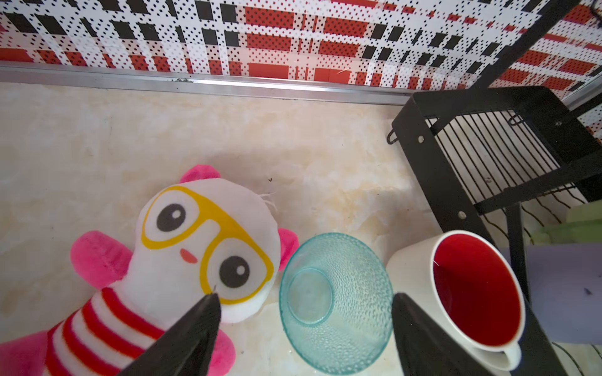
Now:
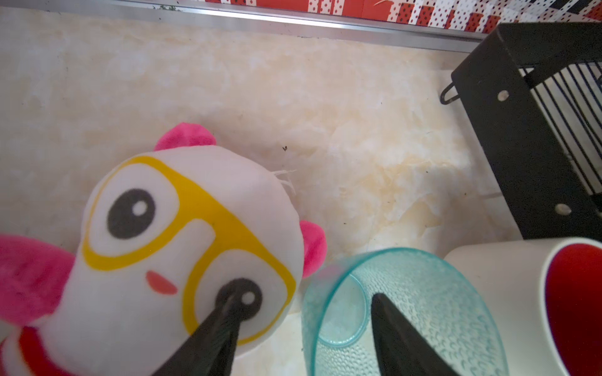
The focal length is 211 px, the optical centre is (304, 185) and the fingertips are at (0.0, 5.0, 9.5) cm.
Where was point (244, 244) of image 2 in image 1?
[237, 235]
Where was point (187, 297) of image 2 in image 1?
[203, 265]
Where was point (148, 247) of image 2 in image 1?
[181, 235]
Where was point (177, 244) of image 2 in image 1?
[198, 233]
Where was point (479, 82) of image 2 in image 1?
[406, 129]
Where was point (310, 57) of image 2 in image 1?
[289, 113]
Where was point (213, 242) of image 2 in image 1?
[219, 233]
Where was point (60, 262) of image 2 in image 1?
[125, 251]
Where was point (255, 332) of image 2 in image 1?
[245, 296]
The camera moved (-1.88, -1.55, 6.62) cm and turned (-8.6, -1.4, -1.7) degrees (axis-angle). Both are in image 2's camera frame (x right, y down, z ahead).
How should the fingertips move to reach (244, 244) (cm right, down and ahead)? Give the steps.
In image 1: (237, 235)
Lens distortion: small
With the camera's turn undone = (237, 235) rotated by (8.6, 1.4, 1.7) degrees = (243, 200)
Disparity in y = 200 - 244 = -44 px
Pixels from centre = 200 - 185 = 15 px
Depth = (focal length · move down - pixels from centre · move ahead) / disparity = (211 · (-1.55) - 15 · 6.62) / (-44) = (-327.05 - 99.3) / (-44) = -426.35 / (-44) = 9.7 cm
Right of the camera ≈ -2.8 cm
Down from the camera ≈ 2.5 cm
Offset = (right, down, depth) - fingertips = (-2.8, 2.5, 9.7) - (0.0, 5.0, 9.5) = (-2.8, -2.5, 0.2) cm
Would closing now pinch that exact spot? no
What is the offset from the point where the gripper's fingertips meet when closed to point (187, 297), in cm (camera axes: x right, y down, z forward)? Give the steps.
In image 1: (203, 265)
Lens distortion: small
With the camera's turn undone = (203, 265) rotated by (8.6, 1.4, 1.7) degrees = (212, 227)
Disparity in y = 227 - 297 = -70 px
Pixels from centre = 227 - 185 = 42 px
Depth = (focal length · move down - pixels from centre · move ahead) / disparity = (211 · (-1.55) - 42 · 6.62) / (-70) = (-327.05 - 278.04) / (-70) = -605.09 / (-70) = 8.6 cm
Right of the camera ≈ -4.8 cm
Down from the camera ≈ 4.3 cm
Offset = (right, down, depth) - fingertips = (-4.8, 4.3, 8.6) - (0.0, 5.0, 9.5) = (-4.8, -0.7, -0.9) cm
Would closing now pinch that exact spot? maybe
